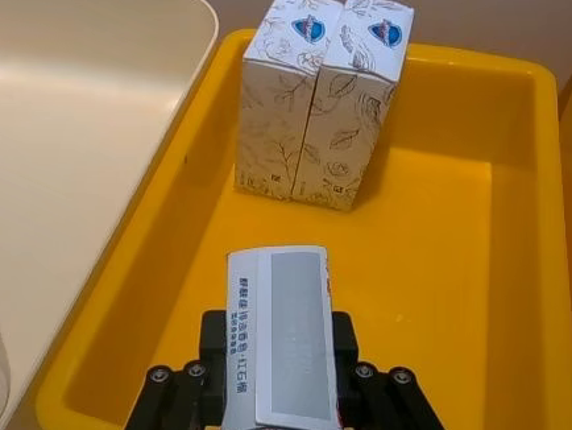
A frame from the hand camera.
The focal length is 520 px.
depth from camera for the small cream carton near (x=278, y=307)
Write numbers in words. Sixteen centimetres
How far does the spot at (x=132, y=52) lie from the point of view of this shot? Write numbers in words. Thirty-six centimetres
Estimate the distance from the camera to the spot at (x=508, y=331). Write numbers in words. Twenty-four centimetres
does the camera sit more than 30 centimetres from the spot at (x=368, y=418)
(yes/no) No
